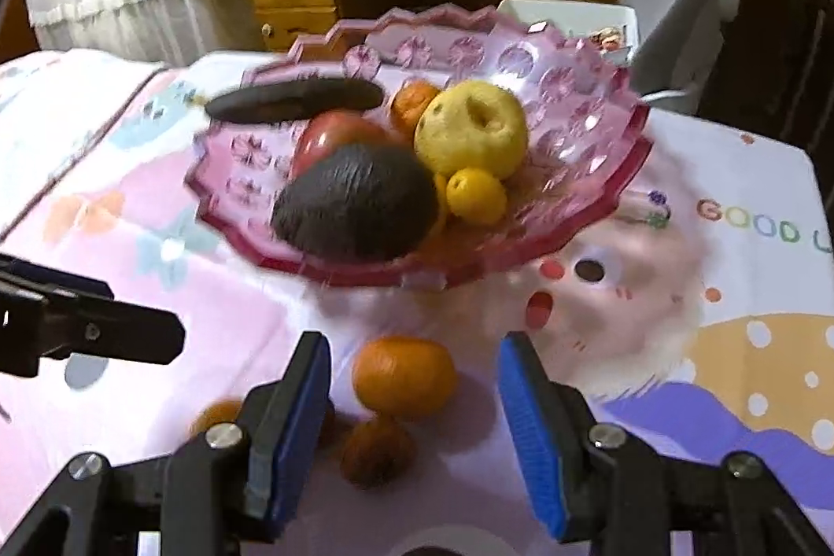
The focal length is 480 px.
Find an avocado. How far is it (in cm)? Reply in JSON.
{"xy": [365, 204], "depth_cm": 18.9}
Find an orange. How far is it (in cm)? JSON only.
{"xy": [404, 377], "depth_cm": 18.9}
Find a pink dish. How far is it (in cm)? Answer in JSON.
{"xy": [588, 147], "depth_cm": 26.8}
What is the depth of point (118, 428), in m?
0.217
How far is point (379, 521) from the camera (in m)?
0.179
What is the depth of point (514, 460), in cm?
19.2
